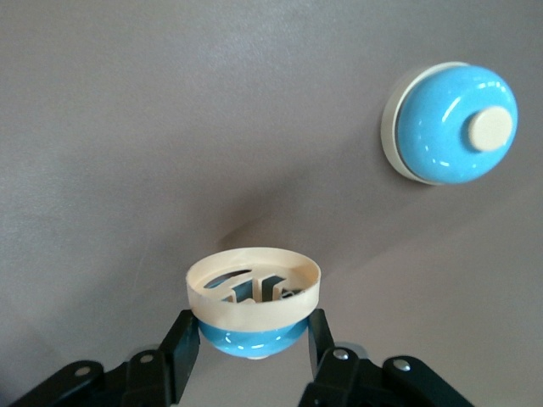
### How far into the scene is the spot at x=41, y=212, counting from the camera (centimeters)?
~16.8 cm

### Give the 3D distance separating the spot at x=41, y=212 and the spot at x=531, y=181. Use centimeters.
~28.3 cm

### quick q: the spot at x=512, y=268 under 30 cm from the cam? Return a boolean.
true

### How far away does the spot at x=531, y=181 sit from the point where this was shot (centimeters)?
~20.2 cm

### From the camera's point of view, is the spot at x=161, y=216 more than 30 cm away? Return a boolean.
false

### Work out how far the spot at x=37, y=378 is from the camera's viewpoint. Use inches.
~7.6 in

